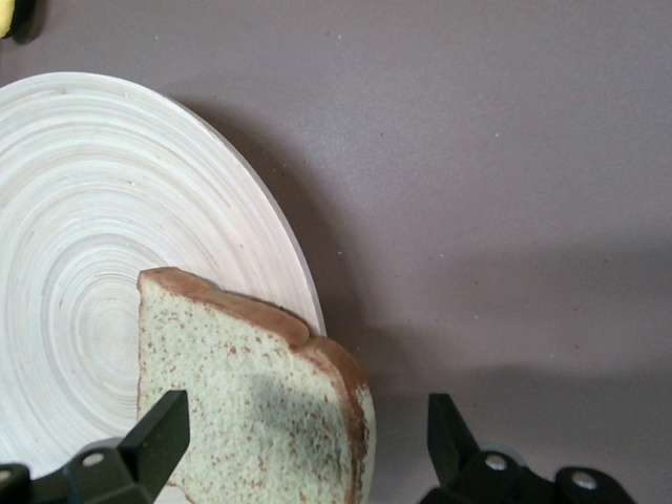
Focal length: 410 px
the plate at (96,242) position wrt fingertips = 128 mm left, then 58 mm up, then 77 mm forward.
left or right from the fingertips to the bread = Left.
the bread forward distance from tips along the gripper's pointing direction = 9 mm.
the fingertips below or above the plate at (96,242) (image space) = Below.
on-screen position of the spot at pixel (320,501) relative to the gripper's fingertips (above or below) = Below.
